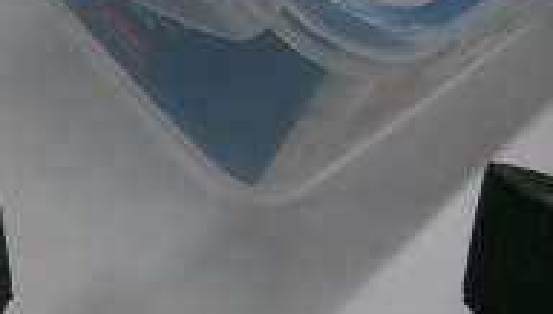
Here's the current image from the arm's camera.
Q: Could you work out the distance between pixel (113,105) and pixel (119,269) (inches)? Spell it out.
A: Two inches.
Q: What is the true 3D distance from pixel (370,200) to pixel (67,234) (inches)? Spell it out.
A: Three inches.
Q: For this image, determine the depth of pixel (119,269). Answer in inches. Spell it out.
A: Six inches.
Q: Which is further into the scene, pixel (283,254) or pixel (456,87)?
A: Pixel (456,87).
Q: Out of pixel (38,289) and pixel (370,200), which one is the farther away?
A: Pixel (370,200).
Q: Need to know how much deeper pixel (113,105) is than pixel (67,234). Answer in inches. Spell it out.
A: One inch.
